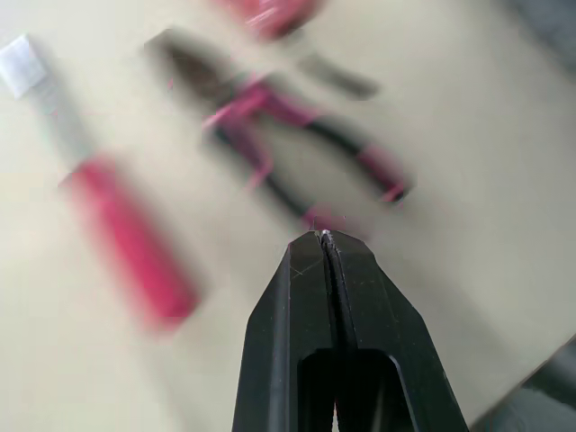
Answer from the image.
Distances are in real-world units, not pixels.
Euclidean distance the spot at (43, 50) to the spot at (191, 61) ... 8.6 centimeters
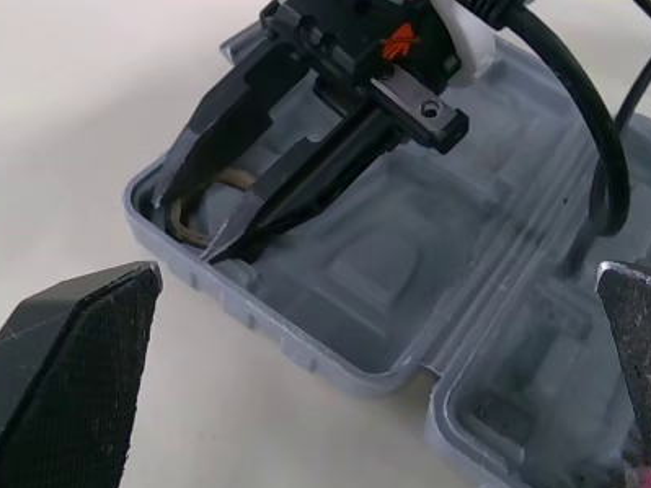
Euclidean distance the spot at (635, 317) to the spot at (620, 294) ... 0.5 centimeters
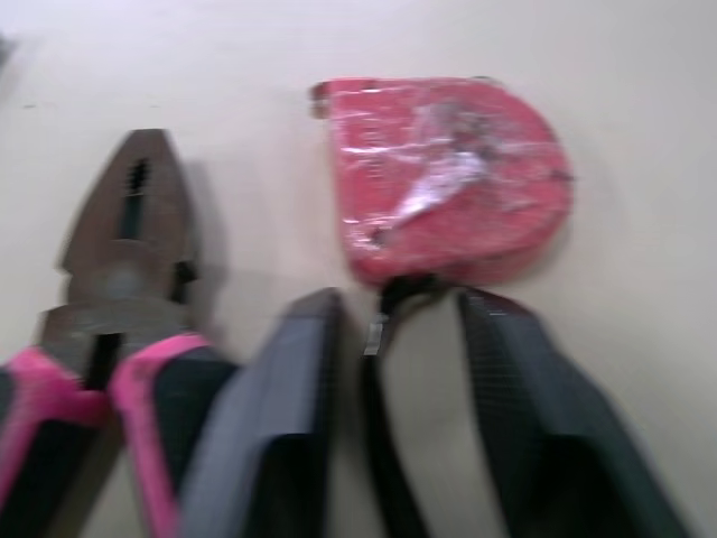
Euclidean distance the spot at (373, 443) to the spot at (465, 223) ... 4.9 centimeters
